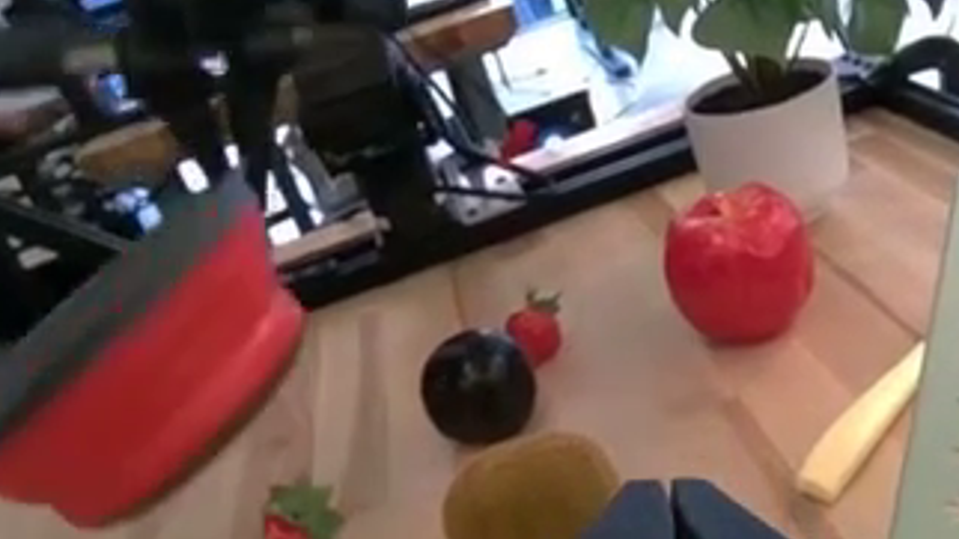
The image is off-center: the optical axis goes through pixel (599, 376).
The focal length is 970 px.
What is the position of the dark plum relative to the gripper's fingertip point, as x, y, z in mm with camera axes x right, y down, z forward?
(-68, -7, 368)

